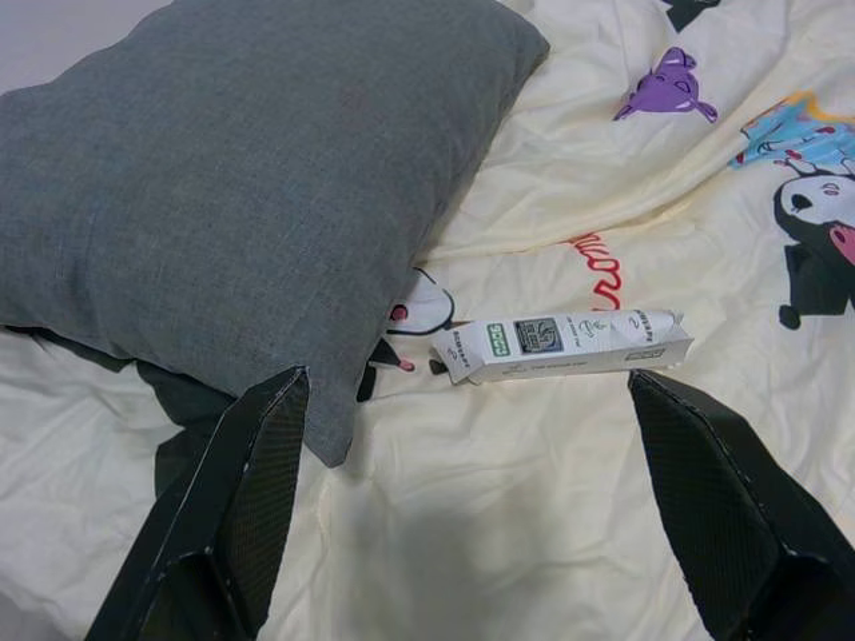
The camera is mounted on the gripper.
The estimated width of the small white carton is 1.4 in.
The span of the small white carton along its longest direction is 5.8 in.
